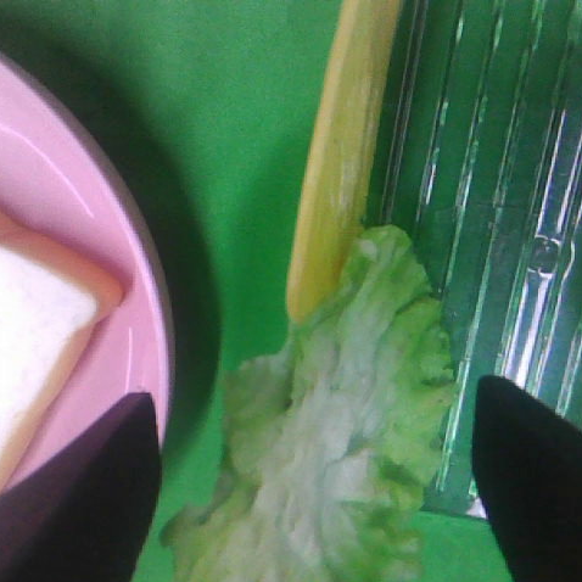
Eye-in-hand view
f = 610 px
Tell me if the tool tip is pointed at the top bread slice at (x=10, y=303) with no more than 4 cm of miss. Nope.
What's the forward offset of the top bread slice at (x=10, y=303) from the fingertips along the tool axis? 7.2 cm.
